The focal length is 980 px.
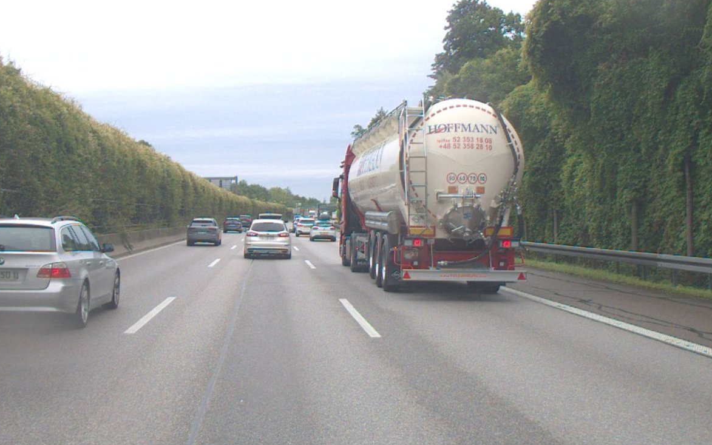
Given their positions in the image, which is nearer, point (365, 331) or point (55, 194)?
point (365, 331)

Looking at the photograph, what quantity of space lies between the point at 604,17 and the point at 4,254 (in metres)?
20.3

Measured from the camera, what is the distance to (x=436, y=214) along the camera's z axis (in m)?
17.9

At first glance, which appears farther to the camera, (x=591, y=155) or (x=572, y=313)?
(x=591, y=155)

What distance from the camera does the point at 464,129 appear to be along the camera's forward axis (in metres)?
17.9

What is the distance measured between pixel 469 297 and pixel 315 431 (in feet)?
42.2

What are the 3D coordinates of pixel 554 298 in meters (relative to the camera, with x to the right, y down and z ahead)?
(3.91, 1.44, 19.70)

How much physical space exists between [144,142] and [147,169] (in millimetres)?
1363

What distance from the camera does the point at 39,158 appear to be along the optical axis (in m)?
26.5

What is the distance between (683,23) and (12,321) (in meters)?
18.8

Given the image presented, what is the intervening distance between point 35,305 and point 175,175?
52490 mm

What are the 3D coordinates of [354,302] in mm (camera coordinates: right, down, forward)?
(-25, 1417, 18388)

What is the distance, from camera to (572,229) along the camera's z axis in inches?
1501

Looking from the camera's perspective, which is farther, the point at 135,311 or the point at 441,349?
the point at 135,311

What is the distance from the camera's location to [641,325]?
1504 cm

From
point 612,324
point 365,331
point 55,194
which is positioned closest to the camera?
point 365,331

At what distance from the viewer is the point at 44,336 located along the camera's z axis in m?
11.3

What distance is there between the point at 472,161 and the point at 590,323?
3982 millimetres

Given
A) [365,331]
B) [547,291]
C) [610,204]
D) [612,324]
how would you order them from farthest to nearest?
[610,204]
[547,291]
[612,324]
[365,331]

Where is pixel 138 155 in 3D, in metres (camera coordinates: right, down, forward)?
(-10.15, -2.99, 45.12)

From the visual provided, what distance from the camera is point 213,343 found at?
39.6ft

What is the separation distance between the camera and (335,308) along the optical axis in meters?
17.0

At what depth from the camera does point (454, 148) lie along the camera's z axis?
17876 mm
